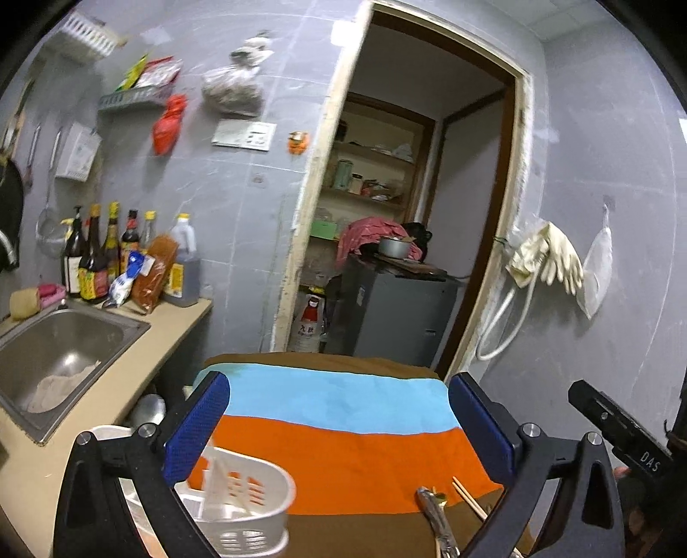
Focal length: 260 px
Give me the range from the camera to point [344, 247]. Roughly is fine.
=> From where the picture was taken, point [344, 247] is about 1.9 metres away.
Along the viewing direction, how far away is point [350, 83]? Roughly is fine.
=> Measured from the camera, point [350, 83] is 1.6 metres away.
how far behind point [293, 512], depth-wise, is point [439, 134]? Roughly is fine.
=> Point [439, 134] sits deeper in the scene than point [293, 512], by 1.5 metres.
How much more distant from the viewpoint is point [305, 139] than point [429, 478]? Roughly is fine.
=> How much farther point [305, 139] is than point [429, 478] from the camera: 0.3 metres.
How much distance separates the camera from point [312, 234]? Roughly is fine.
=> The camera is separated from point [312, 234] by 1.9 metres.
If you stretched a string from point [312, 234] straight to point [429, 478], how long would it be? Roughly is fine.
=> Measured point to point, point [312, 234] and point [429, 478] are 1.7 metres apart.
